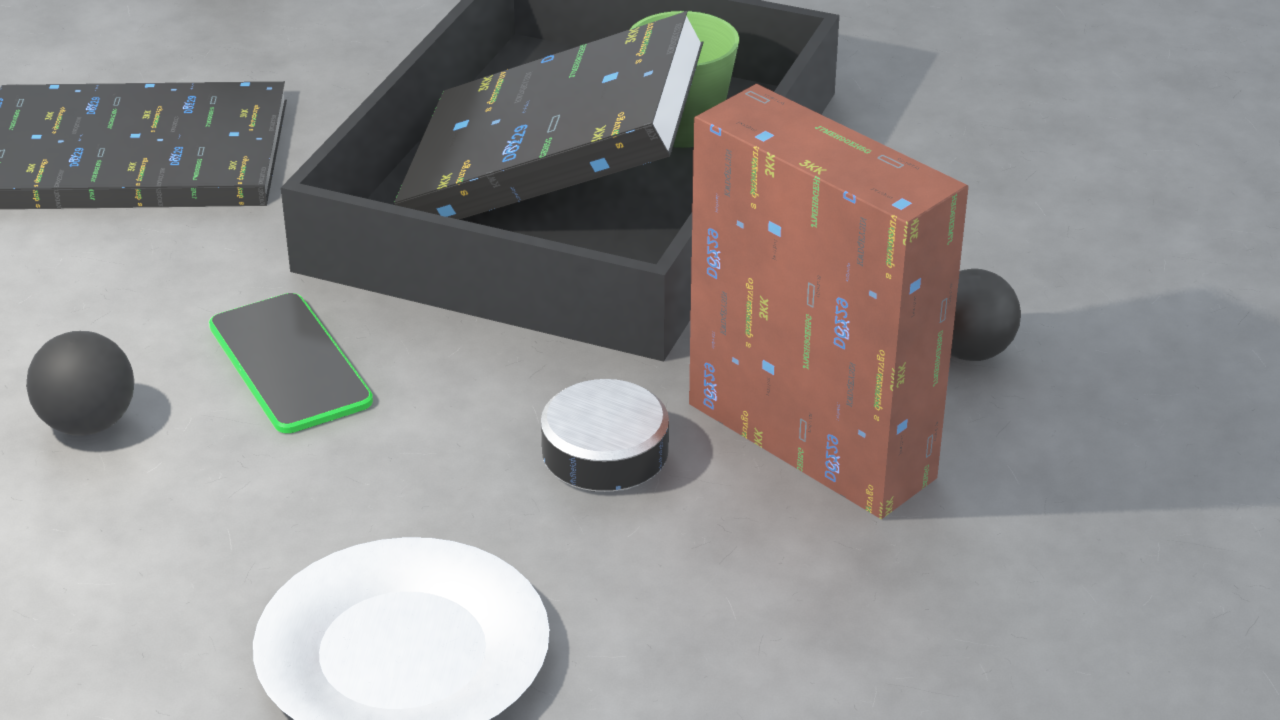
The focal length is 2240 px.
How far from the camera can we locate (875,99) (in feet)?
6.162

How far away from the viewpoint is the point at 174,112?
1824mm

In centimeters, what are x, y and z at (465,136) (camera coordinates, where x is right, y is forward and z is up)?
(-13.5, 172.7, 17.2)

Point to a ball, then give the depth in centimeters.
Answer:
[80,383], 147.6 centimeters

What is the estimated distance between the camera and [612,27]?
1918 mm

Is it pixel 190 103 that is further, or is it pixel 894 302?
pixel 190 103

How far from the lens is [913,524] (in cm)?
145.1

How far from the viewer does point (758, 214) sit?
1.407 metres

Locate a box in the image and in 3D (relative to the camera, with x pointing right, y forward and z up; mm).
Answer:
[823, 295], at (114, 1396, 40)

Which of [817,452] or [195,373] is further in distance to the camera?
[195,373]

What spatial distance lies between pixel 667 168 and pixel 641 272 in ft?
0.836

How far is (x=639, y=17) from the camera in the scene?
6.241 ft

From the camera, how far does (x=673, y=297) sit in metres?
1.576

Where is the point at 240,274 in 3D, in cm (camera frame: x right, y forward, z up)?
(-29.9, 167.4, 6.4)

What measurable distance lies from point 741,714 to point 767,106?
0.384 m

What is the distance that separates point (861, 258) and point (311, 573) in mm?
392

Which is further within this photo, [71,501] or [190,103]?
[190,103]

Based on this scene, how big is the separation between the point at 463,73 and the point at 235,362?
0.407 m

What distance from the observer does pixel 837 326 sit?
4.593 ft
